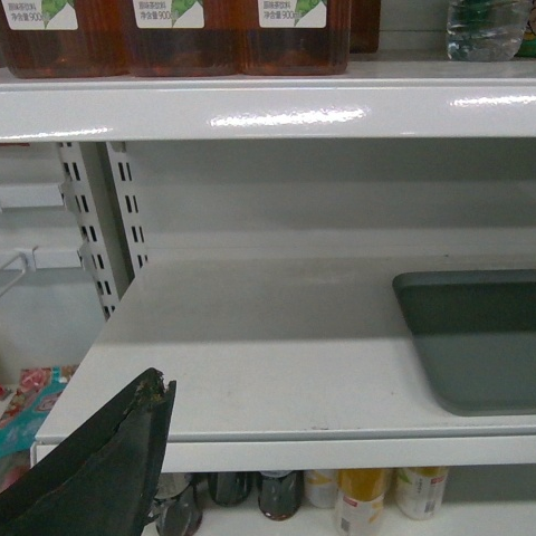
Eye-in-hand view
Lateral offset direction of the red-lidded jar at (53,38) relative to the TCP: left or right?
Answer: Hmm, left.
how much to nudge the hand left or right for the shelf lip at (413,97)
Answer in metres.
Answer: Maybe 0.048 m to the right.
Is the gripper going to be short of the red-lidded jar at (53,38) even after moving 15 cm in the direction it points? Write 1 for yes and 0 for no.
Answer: 1
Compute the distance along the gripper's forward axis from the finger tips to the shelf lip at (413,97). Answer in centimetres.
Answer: About 18.5 cm, forward only.
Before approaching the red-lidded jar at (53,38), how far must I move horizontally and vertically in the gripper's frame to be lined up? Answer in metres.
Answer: It's 0.163 m to the left and 0.056 m up in the gripper's frame.
